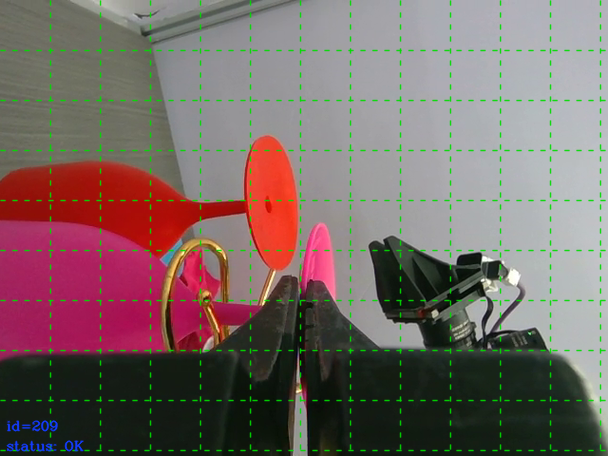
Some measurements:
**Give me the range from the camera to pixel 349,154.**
approximately 30.6 inches

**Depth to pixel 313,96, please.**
approximately 30.4 inches

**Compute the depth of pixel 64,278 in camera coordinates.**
approximately 6.1 inches

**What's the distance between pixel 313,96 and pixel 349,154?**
approximately 5.0 inches

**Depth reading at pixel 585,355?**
approximately 29.7 inches

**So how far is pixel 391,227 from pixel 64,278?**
approximately 26.8 inches

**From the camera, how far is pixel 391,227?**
approximately 30.8 inches

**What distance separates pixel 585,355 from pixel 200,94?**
approximately 34.9 inches

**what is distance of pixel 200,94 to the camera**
approximately 31.8 inches

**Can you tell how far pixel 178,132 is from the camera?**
approximately 32.5 inches

